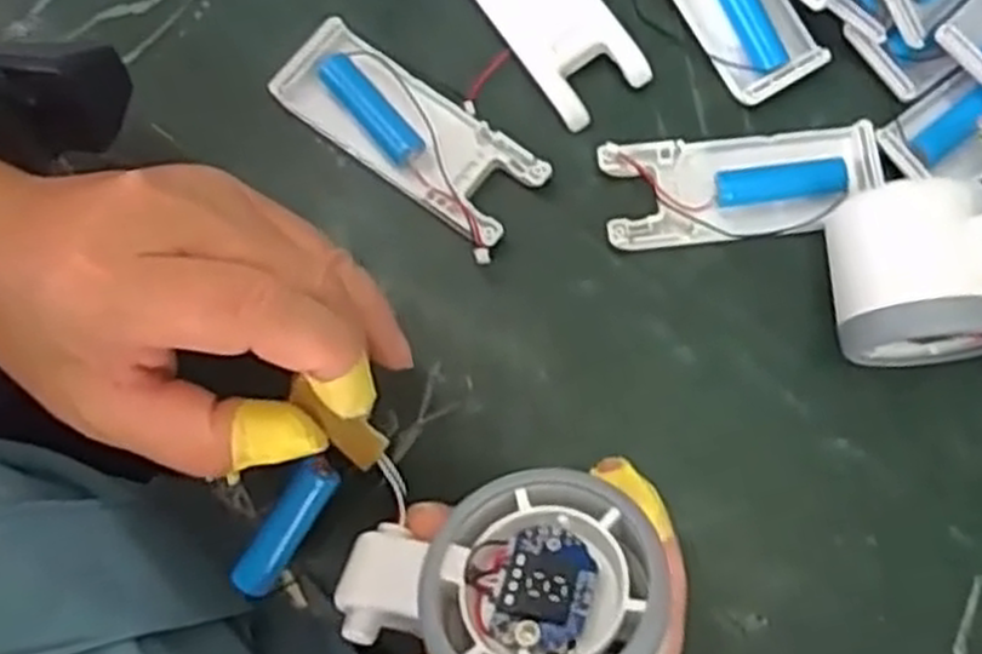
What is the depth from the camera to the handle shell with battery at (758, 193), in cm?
36.5
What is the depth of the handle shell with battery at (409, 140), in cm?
36.6
